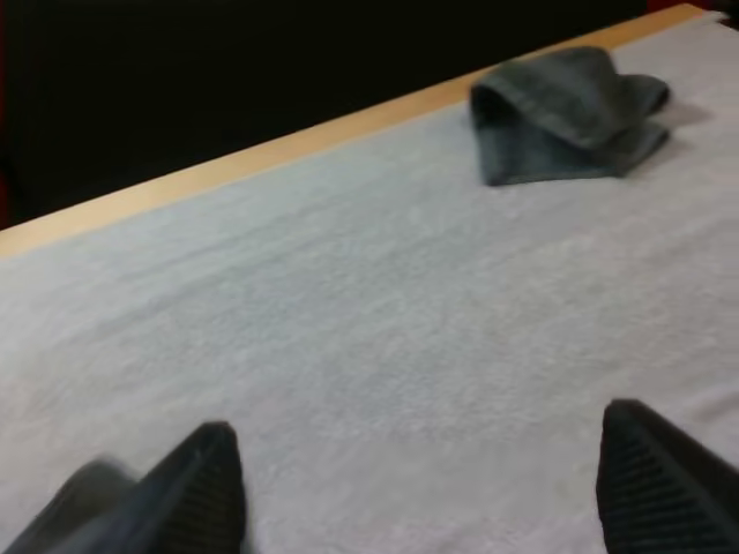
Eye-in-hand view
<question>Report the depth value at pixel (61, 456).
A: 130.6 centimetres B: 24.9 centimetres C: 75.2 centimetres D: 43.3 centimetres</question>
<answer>D</answer>
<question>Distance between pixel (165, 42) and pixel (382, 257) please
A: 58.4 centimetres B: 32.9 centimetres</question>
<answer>A</answer>
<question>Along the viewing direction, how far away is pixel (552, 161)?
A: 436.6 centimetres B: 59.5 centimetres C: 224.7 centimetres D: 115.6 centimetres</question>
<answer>B</answer>
